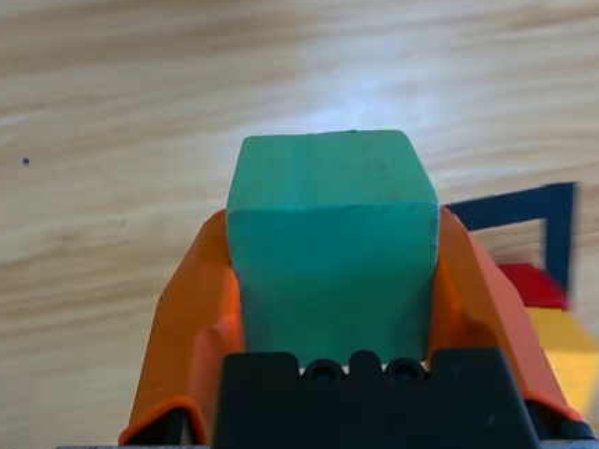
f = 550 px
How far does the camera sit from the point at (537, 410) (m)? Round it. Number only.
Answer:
0.08
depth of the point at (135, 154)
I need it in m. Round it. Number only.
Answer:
0.28
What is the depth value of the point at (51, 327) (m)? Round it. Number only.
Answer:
0.32
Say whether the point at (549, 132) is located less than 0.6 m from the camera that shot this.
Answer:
yes
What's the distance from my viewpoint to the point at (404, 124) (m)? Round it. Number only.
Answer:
0.28
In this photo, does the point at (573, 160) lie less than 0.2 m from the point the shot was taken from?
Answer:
no
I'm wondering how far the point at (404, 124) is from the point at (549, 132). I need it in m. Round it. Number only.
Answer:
0.08
